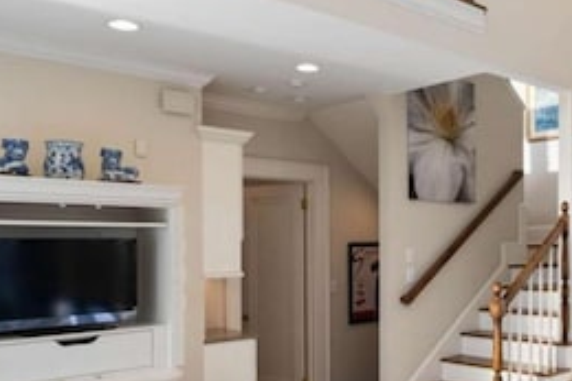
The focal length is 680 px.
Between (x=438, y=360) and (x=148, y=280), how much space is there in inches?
97.0

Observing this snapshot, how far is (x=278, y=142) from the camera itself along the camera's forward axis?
18.5ft

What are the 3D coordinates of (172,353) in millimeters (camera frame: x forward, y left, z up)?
(3911, 617, -923)

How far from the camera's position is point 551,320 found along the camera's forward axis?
16.2ft

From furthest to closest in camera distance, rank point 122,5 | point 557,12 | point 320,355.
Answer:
1. point 320,355
2. point 557,12
3. point 122,5

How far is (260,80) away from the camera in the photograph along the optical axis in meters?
4.72

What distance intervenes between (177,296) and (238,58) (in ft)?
4.69

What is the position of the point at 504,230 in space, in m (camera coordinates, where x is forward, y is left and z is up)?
(5.98, -2.02, -0.36)

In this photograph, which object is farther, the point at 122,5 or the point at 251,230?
the point at 251,230

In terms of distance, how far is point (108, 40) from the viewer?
388cm

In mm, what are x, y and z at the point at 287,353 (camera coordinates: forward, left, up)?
(6049, -27, -1463)

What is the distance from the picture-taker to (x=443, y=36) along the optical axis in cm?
390

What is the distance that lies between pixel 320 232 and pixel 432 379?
5.18 ft

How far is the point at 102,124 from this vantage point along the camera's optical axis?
4.26 metres

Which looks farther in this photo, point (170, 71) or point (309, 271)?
point (309, 271)

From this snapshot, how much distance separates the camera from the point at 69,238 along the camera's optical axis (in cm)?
381

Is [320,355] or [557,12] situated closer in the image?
[557,12]

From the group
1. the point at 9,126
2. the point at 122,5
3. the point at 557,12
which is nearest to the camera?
the point at 122,5

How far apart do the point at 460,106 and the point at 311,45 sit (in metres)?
2.25

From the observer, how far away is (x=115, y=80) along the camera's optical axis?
14.2ft

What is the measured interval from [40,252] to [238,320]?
1.69m

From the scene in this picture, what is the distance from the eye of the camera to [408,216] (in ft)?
17.0

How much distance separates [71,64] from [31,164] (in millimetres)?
614
